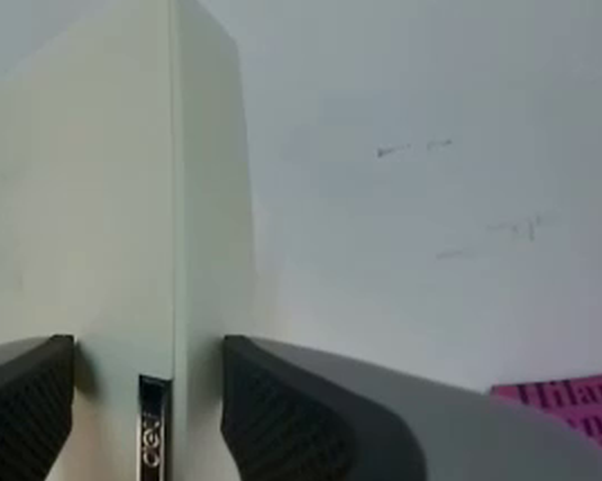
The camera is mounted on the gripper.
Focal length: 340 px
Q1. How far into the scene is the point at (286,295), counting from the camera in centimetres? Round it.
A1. 41cm

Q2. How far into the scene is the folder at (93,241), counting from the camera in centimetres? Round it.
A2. 11cm

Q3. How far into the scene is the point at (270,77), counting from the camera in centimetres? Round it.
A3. 33cm

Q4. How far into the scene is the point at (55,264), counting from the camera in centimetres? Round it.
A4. 11cm

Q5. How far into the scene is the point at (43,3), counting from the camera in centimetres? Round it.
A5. 33cm

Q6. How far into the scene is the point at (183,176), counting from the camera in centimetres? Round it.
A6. 10cm

